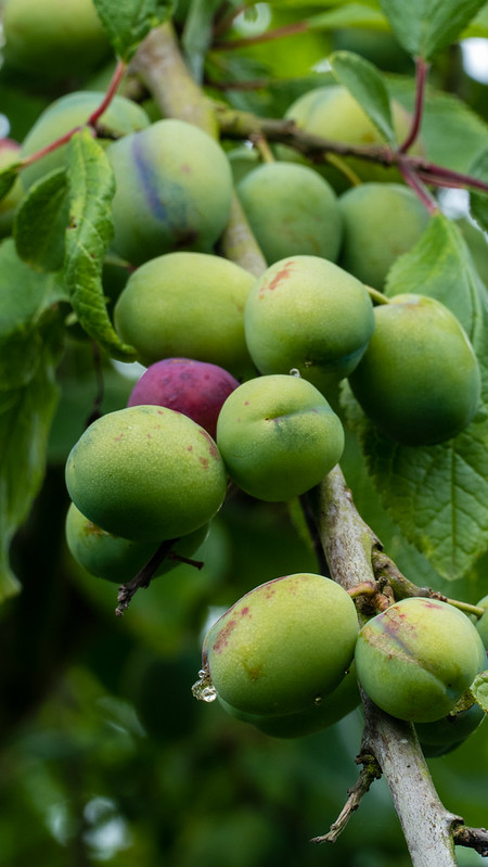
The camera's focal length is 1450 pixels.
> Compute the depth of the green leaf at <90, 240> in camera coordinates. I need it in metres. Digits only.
0.412
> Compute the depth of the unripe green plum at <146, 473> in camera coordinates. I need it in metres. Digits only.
0.333
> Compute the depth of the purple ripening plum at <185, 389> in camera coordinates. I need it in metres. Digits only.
0.367
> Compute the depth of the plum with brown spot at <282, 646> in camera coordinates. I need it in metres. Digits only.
0.321
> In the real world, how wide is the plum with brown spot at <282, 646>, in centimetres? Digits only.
3.6
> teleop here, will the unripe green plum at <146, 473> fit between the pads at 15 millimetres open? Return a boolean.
false
